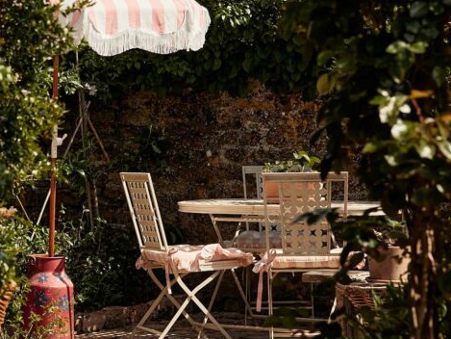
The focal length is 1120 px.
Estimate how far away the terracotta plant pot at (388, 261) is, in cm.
689.1
